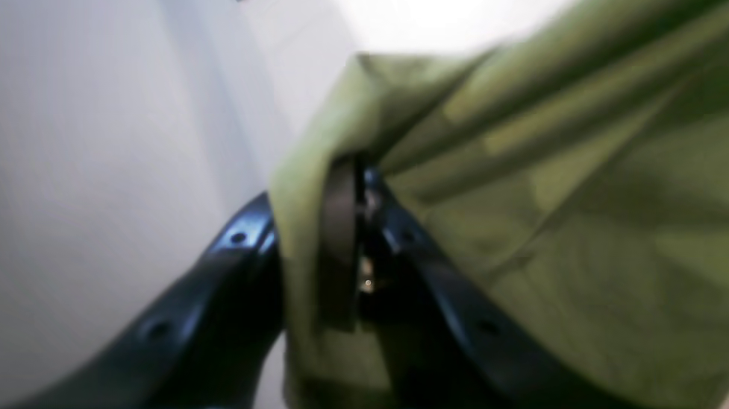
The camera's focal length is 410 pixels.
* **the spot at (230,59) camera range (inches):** 21
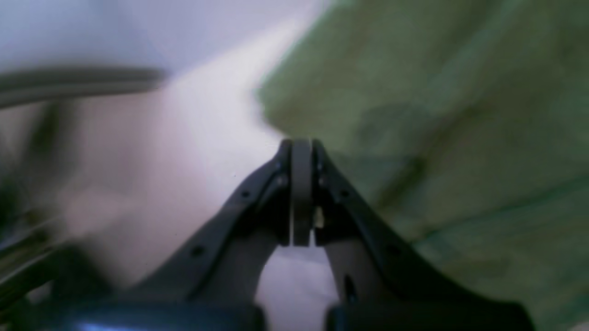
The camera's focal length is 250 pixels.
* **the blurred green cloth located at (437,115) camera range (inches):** 5
